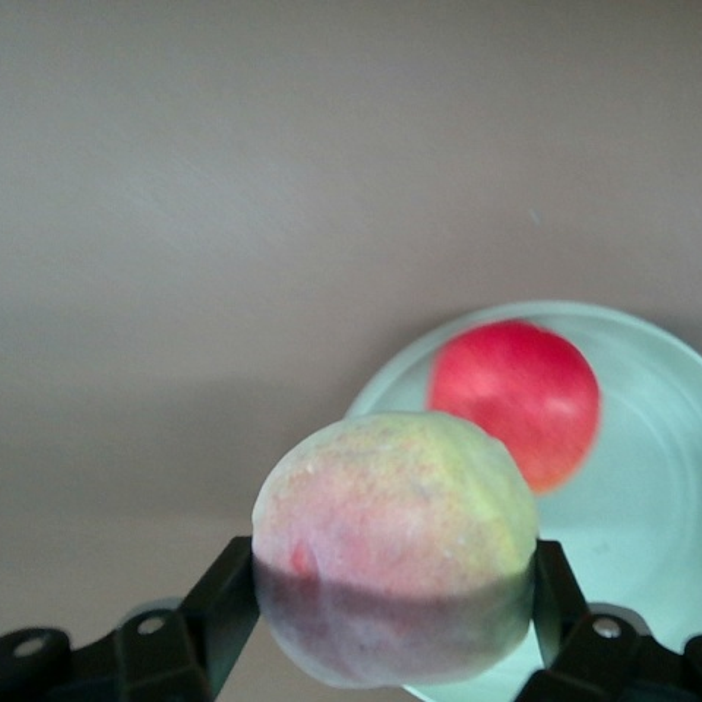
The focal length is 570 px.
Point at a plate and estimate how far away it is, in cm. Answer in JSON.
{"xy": [663, 522], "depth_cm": 30.4}
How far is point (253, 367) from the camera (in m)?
0.299
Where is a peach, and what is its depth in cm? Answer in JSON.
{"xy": [397, 518], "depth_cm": 13.4}
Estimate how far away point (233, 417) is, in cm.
30.3
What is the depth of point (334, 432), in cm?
15.3
